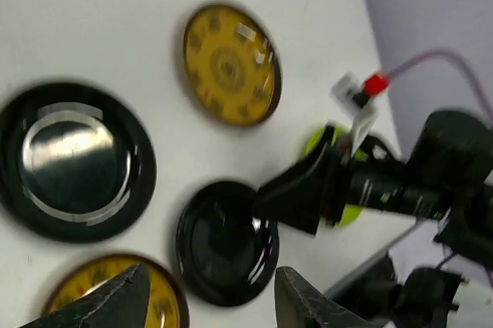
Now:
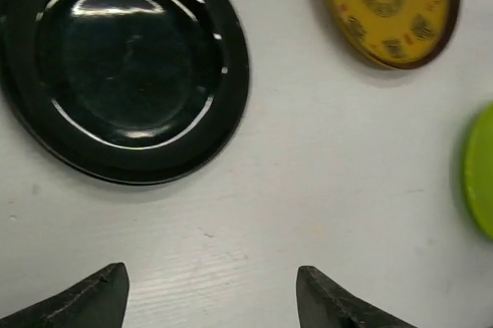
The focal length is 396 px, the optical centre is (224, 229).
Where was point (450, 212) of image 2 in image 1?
hidden
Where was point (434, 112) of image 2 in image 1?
[278, 147]
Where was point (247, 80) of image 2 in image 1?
[153, 159]
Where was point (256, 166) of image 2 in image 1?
[168, 210]
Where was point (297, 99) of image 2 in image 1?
[187, 160]
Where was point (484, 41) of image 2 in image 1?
[303, 92]
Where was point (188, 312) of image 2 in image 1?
hidden
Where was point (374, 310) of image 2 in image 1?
on the gripper
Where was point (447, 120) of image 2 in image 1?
[288, 150]
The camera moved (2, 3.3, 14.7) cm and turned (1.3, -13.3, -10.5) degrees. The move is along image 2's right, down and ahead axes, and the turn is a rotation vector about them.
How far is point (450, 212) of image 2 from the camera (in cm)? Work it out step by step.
Same point in image 1: hidden, so can't triangulate
Depth by eye ≈ 37.2 cm
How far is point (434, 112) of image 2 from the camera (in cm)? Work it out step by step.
Same point in image 1: (278, 147)
Lens distortion: small
Without the rotation = (278, 147) rotated by (-1.3, 13.3, 10.5) degrees = (390, 172)
Shift in y = 172 - 112 = 60 px
Pixels from centre = 172 - 229 = -57 px
Depth = (focal length · move down - pixels from centre · move ahead) / shift = (396 · 3.3 - (-57) · 14.7) / 60 = (1306.8 - (-837.9)) / 60 = 2144.7 / 60 = 35.7 cm
